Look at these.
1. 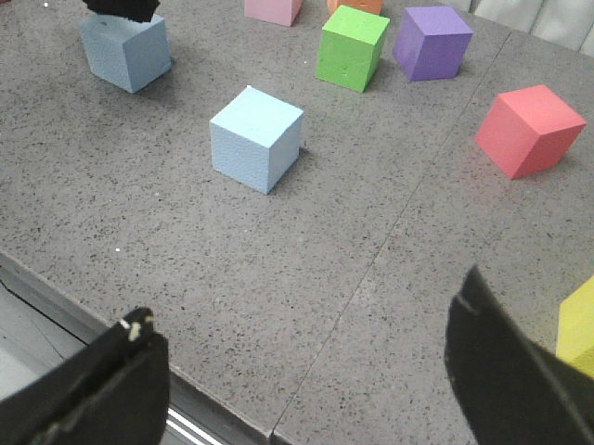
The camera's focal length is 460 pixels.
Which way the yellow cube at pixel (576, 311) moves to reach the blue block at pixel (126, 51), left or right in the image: left.
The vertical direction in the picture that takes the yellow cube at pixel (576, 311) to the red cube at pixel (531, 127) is up.
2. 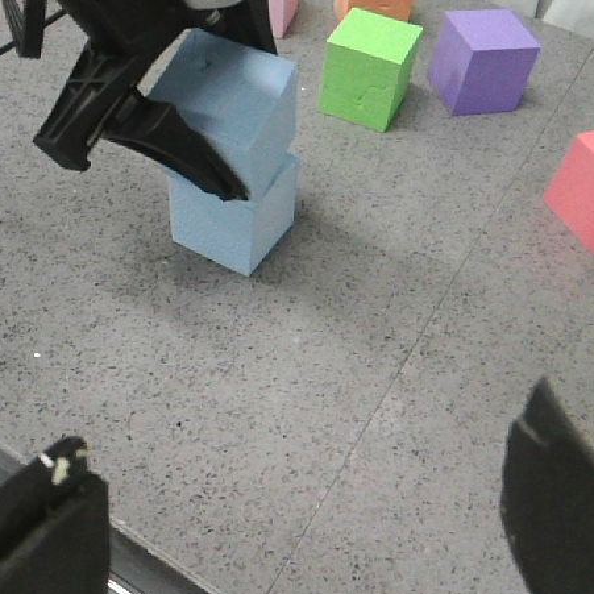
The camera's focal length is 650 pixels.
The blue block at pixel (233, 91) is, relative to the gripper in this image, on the left.
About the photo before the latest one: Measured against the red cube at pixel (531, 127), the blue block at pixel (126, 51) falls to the left in the image.
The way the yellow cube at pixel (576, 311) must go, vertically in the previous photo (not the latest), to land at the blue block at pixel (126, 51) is up.
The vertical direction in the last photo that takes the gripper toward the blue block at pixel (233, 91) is up.
